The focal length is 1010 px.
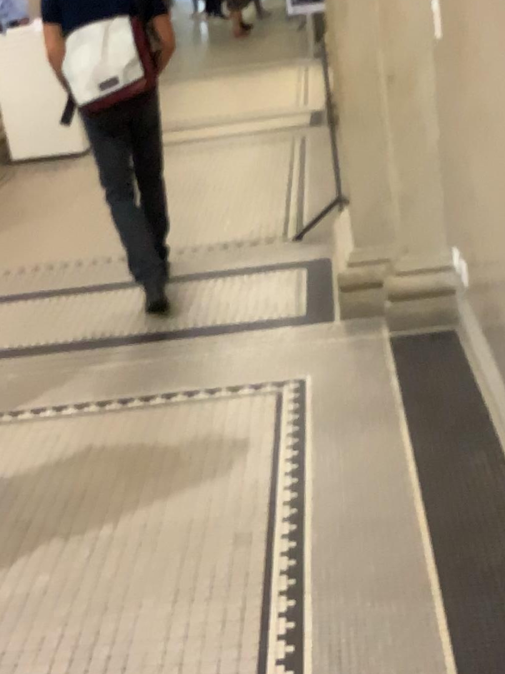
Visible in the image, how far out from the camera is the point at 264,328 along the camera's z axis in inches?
161

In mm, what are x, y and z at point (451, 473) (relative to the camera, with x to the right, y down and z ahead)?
(560, 382, 2845)

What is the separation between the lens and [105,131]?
14.2 ft

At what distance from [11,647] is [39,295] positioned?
8.43ft

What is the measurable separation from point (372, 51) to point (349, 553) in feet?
6.45

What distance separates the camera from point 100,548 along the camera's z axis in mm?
2764

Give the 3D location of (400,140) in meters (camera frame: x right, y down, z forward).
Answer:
(0.56, -0.74, 3.76)

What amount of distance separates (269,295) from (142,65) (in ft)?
3.73

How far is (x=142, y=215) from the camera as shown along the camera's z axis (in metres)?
4.51

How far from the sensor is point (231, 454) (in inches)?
124

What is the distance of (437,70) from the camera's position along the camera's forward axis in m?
3.49

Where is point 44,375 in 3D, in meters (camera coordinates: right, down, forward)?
(-0.81, 0.15, 3.93)

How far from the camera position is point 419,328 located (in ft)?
12.6

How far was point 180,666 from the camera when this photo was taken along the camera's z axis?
229 centimetres

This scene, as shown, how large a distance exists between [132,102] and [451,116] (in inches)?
65.2

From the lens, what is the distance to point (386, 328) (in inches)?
154
